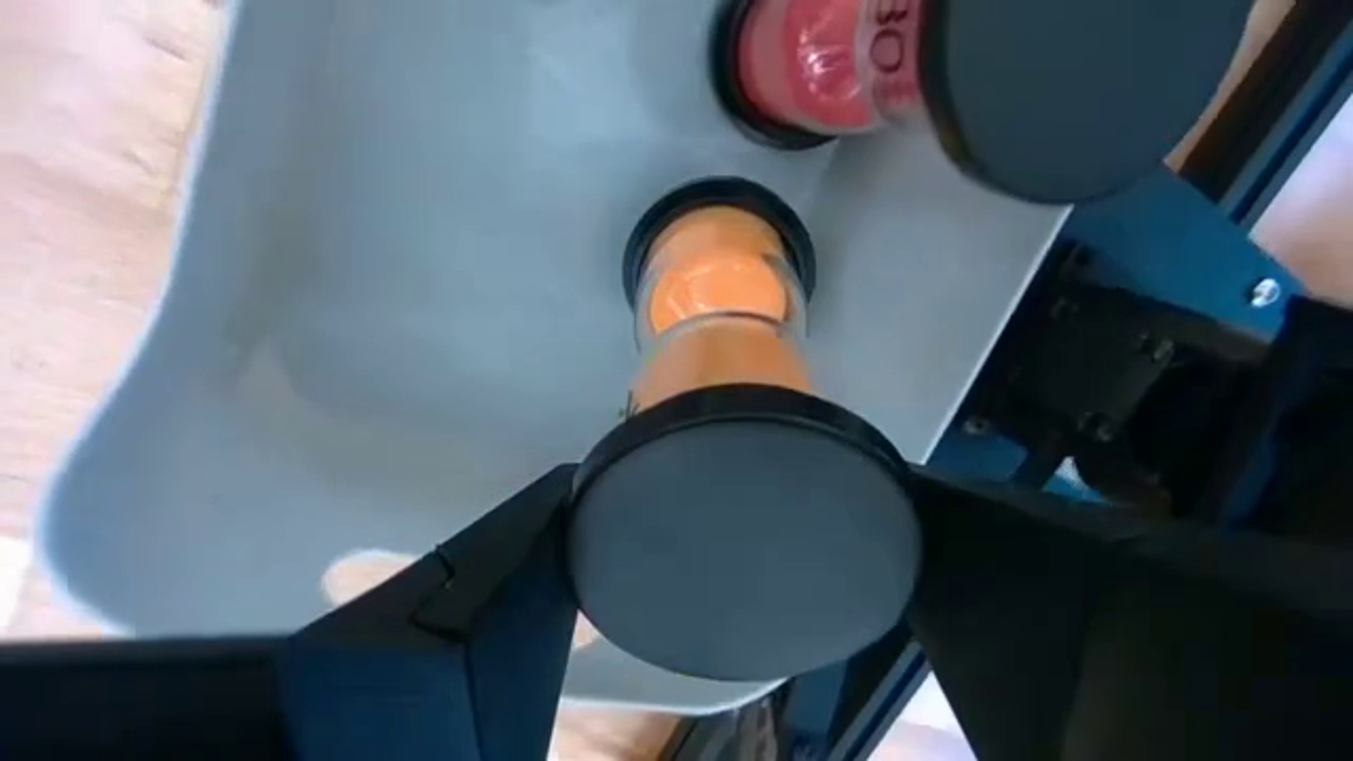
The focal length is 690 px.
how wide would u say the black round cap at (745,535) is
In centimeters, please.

4.2

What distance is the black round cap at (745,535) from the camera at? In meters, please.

0.082

